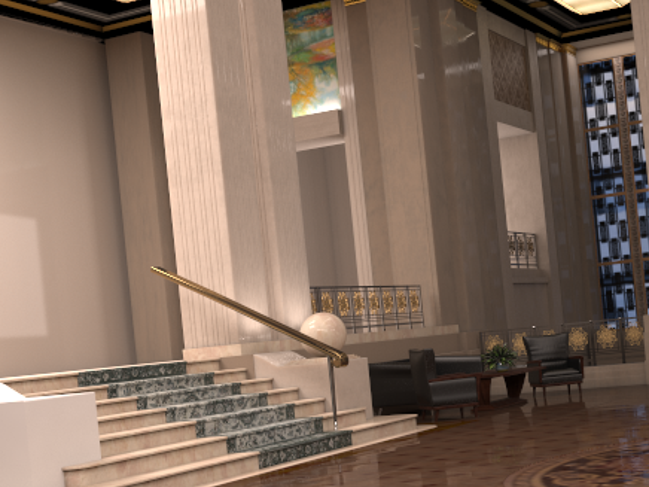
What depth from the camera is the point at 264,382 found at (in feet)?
44.7

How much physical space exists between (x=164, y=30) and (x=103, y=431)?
546 cm

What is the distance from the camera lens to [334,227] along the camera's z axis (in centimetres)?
2900

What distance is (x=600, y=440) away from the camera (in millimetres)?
10645

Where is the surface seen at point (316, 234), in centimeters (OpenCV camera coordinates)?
(-18, -18, 2831)

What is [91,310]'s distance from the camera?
68.8ft

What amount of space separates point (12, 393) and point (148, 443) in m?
1.20

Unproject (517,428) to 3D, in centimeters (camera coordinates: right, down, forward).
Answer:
(188, 180, 1272)

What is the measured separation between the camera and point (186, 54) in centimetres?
1436

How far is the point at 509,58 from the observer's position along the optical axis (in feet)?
77.2

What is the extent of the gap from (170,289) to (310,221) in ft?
23.6

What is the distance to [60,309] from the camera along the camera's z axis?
2028 centimetres

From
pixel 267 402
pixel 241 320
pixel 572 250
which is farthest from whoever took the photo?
pixel 572 250

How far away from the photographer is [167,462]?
10.3m

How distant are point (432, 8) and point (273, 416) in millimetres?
9395

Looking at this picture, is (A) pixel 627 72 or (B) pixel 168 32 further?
(A) pixel 627 72

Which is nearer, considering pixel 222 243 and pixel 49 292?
pixel 222 243

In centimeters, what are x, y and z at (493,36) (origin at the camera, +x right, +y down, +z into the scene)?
(289, -352, 2286)

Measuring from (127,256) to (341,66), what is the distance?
470 centimetres

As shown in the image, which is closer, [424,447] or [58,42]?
[424,447]

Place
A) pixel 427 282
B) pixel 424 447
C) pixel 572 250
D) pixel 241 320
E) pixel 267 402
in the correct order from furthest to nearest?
pixel 572 250 → pixel 427 282 → pixel 241 320 → pixel 267 402 → pixel 424 447

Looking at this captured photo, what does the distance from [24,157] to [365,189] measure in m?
5.23

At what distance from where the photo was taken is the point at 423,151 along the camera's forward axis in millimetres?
19306
